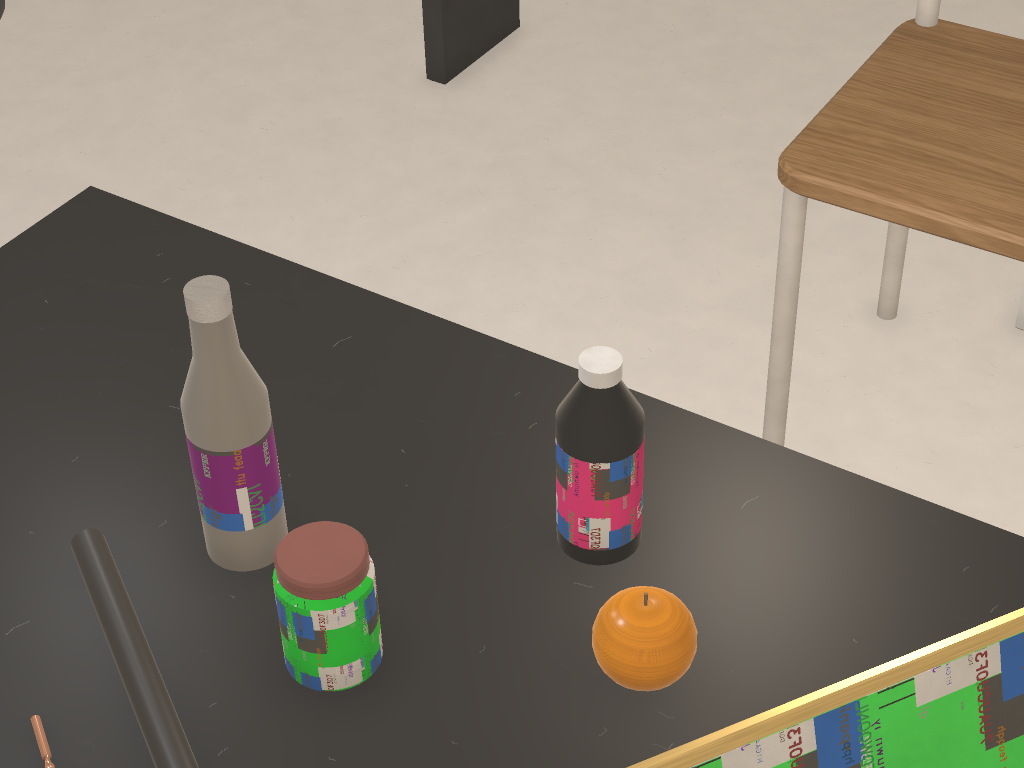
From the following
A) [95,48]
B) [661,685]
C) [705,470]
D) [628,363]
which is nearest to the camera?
[661,685]

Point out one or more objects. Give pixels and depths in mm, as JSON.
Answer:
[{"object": "jar", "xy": [327, 606], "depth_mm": 1150}]

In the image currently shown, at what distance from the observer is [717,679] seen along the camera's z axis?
1.21 metres

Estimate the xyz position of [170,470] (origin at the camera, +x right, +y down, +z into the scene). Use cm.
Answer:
(-26.3, 6.7, 138.3)

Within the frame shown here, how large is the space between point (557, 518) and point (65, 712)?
0.37 metres

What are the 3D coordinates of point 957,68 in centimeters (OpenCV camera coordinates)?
(53.5, -37.9, 216.0)

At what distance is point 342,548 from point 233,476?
4.65 inches

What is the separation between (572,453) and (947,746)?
369 mm

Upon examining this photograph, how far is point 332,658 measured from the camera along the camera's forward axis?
1.18 metres

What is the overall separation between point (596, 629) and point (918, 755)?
0.29 m

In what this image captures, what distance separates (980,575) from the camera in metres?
1.28

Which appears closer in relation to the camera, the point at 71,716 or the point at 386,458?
the point at 71,716

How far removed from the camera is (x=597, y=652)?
46.55 inches

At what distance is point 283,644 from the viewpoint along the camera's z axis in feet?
3.94

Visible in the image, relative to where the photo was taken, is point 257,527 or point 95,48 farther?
point 95,48

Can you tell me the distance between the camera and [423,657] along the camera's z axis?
1.23 metres

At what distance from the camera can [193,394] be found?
1208 millimetres

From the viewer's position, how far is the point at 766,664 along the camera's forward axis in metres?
1.22
